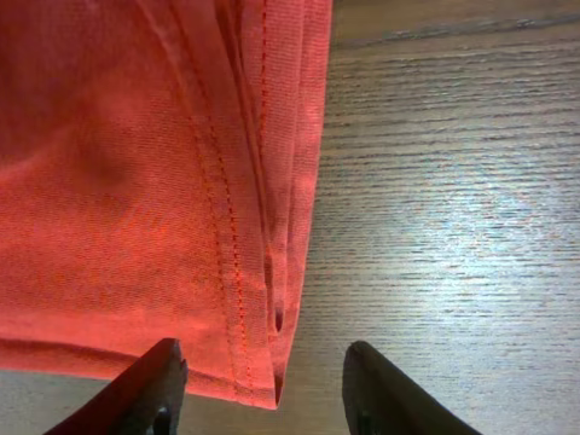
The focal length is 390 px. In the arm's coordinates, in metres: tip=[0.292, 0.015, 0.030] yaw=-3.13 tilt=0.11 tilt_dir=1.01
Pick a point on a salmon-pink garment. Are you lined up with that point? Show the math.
Salmon-pink garment: at (100, 125)
Going straight down, the gripper lands at: (268, 278)
Gap right in the picture ≈ -0.045 m
Gap up in the picture ≈ 0.047 m
Picture right, in the arm's axes = (cos(yaw), sin(yaw)) = (cos(-3.13), sin(-3.13)) = (-1.000, -0.012)
Picture up, in the arm's axes = (-sin(yaw), cos(yaw)) = (0.012, -1.000)
Move = gap right × picture right + gap up × picture up = -0.045 × (-1.000, -0.012) + 0.047 × (0.012, -1.000) = (0.046, -0.046) m
New position = tip + move = (0.292, 0.015) + (0.046, -0.046) = (0.338, -0.031) m
Length of the move = √(0.046² + (-0.046)²) = 0.065 m
Lined up (within 0.02 m)? 0.065 ≥ 0.02, so no
